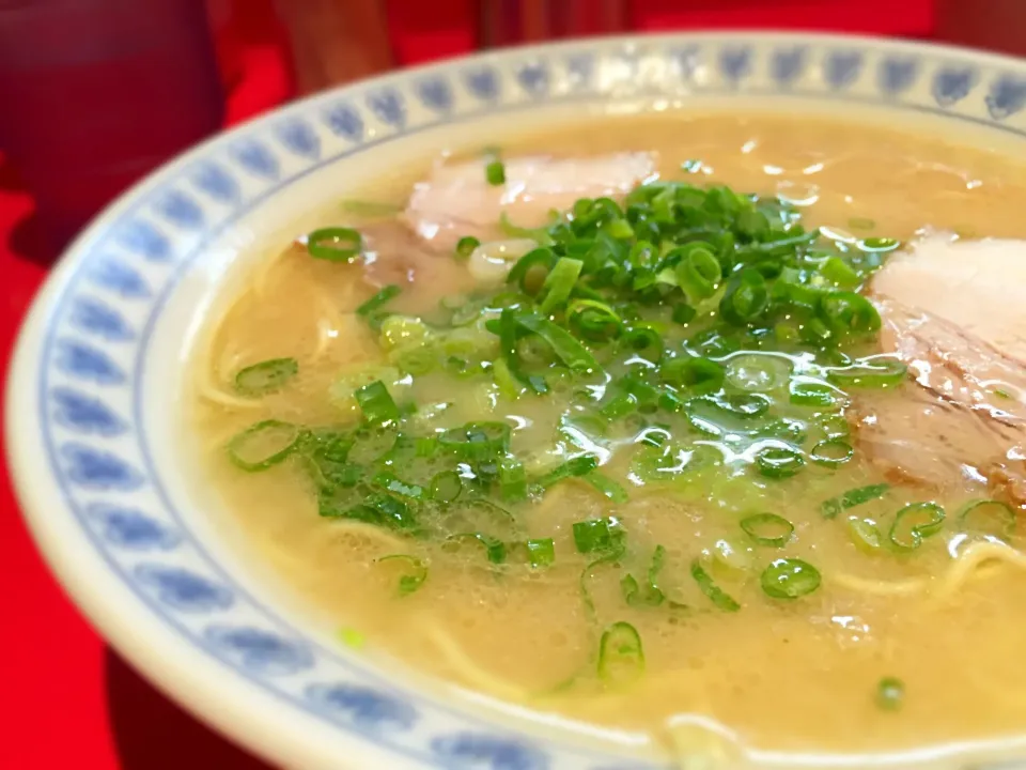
Query: How long do you think the chopped green onion near (561,343) is? Give it in centimeters. Use a full sentence.
Result: The overall length of the chopped green onion near (561,343) works out to 1.9 centimeters.
Query: distance between the chopped green onion near (561,343) and the pork slice with fat marbling near (518,195)? Give it in centimeters. Use a full sentence.
Result: Going straight from the chopped green onion near (561,343) to the pork slice with fat marbling near (518,195) covers 6.3 centimeters.
Query: From where this photo was taken, how far away is the pork slice with fat marbling near (518,195)? Give it in centimeters. Use a full sentence.
Result: In camera coordinates, the pork slice with fat marbling near (518,195) has a depth of 29.7 centimeters.
